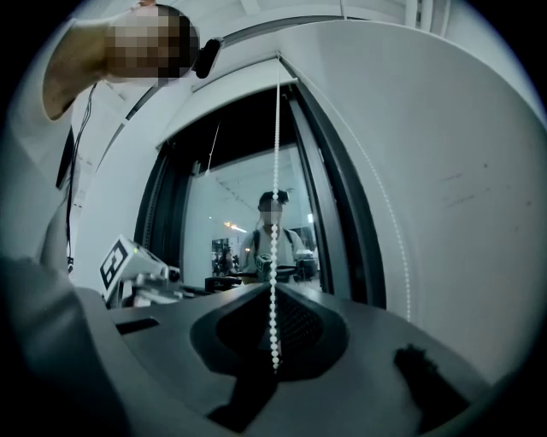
<question>Next: pixel (363, 204) or pixel (344, 146), which is closer to the camera?</question>
<answer>Pixel (363, 204)</answer>
<question>Next: pixel (194, 173) or pixel (166, 234), which is closer to the camera?</question>
<answer>Pixel (166, 234)</answer>
<question>What's the distance to pixel (340, 171) from the camera position in cm?</question>
<answer>22.8 centimetres</answer>
<question>How far does pixel (333, 255) lie from the point of view of this shot in cm?</question>
<answer>22.9 centimetres</answer>
<question>Depth of pixel (332, 238) from the viewer in cm?</question>
<answer>23.7 centimetres</answer>
<question>Between pixel (166, 234) and pixel (340, 171), what's the distance in cm?</question>
<answer>68.6 centimetres</answer>
